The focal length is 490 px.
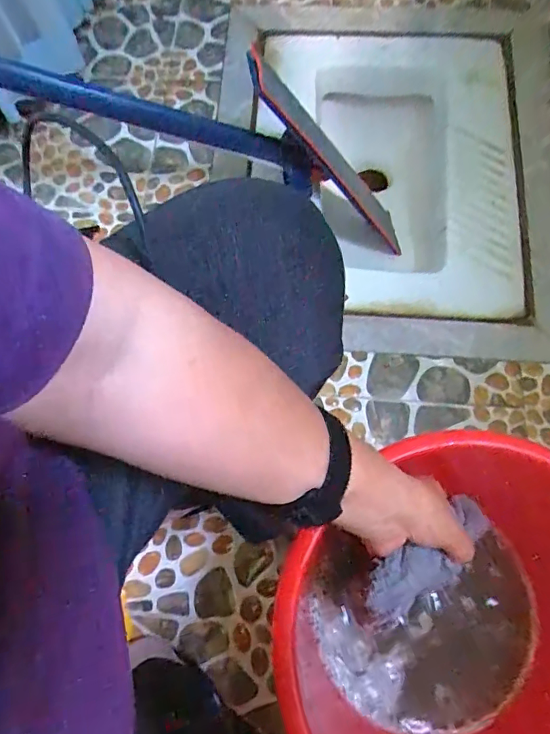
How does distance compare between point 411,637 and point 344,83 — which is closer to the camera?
point 411,637

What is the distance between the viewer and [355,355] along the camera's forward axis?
75.1 centimetres

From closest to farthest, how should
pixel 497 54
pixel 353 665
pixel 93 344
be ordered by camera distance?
pixel 93 344 < pixel 353 665 < pixel 497 54

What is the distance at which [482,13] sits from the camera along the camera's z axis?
3.343ft

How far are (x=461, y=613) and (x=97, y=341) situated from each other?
511mm

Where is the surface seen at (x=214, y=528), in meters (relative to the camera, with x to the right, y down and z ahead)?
(-0.082, 0.219, 0.665)

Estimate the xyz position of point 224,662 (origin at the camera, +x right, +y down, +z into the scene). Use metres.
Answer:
(-0.063, 0.372, 0.617)

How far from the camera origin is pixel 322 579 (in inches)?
21.65

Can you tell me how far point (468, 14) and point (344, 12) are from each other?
257 mm

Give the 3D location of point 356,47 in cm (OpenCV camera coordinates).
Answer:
(16.9, -66.6, 102.2)

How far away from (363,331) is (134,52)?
0.738 metres

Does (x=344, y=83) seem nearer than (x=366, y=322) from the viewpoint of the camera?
No

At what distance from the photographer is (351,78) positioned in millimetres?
1010

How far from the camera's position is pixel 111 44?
3.051ft

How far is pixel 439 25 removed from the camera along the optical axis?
1.033 metres

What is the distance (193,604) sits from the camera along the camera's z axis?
0.637m

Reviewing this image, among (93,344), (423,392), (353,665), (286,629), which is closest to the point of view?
(93,344)

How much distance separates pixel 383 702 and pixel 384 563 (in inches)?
9.16

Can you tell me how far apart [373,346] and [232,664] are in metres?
0.471

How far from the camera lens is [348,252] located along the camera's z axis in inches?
40.64

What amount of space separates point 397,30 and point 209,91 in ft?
1.370

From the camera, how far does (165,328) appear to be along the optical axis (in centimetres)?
22.8
